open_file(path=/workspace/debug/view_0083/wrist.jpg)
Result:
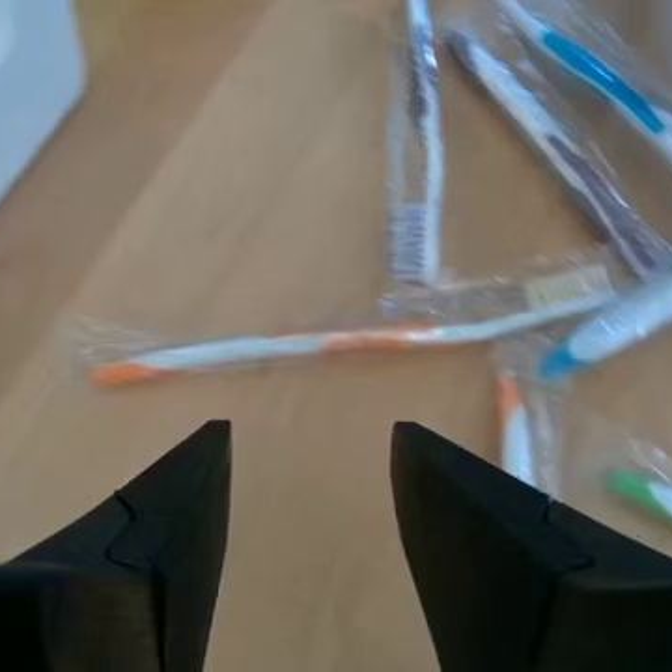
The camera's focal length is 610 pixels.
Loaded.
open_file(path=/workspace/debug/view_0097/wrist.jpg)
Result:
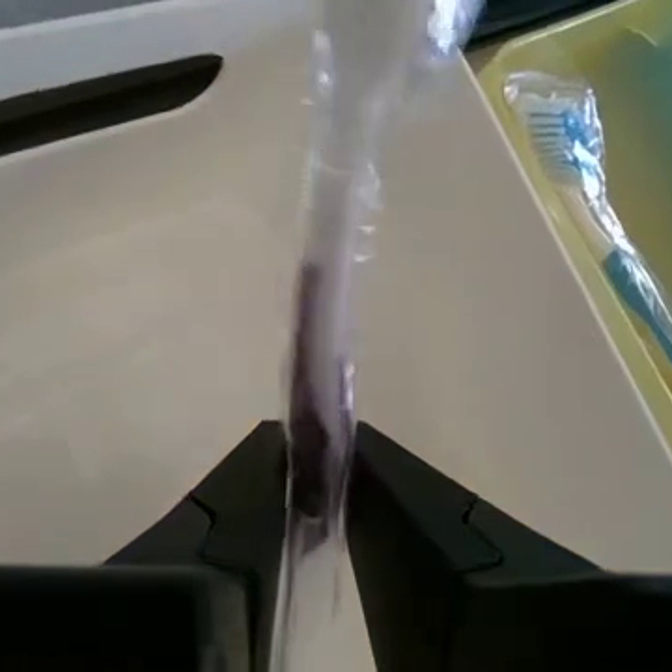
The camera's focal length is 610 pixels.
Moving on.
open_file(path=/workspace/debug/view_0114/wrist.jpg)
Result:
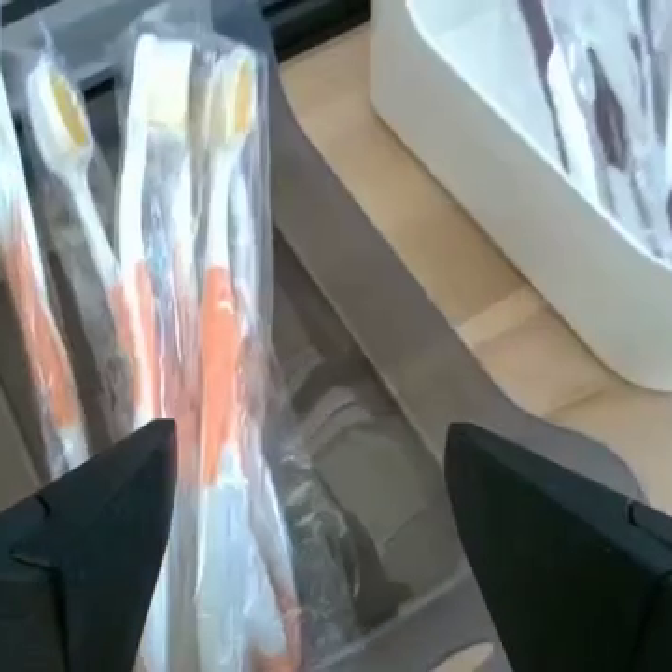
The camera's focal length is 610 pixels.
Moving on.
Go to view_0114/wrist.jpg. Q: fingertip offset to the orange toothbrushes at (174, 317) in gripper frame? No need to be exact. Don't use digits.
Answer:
thirty-one millimetres left, seven millimetres up, fifty-four millimetres forward
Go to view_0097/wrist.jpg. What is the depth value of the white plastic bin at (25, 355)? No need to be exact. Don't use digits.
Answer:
one hundred forty-seven millimetres
